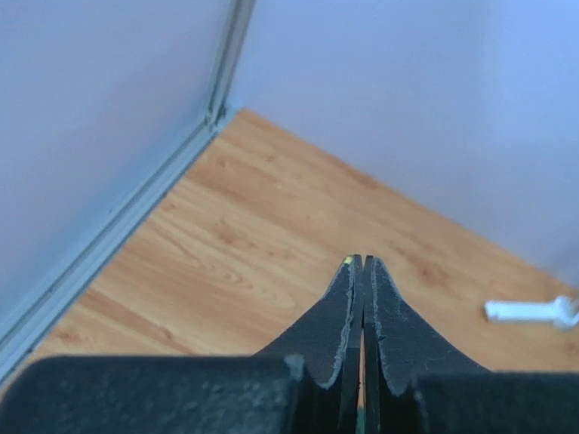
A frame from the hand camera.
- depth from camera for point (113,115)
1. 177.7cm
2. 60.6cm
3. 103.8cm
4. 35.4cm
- 2
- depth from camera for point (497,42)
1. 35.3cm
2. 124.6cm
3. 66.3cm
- 3
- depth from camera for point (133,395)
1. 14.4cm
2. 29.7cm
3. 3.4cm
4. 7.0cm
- 3
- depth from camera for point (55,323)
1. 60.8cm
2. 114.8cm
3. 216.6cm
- 1
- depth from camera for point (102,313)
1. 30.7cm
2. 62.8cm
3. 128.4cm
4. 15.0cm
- 2
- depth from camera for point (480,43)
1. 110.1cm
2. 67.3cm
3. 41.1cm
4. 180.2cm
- 2
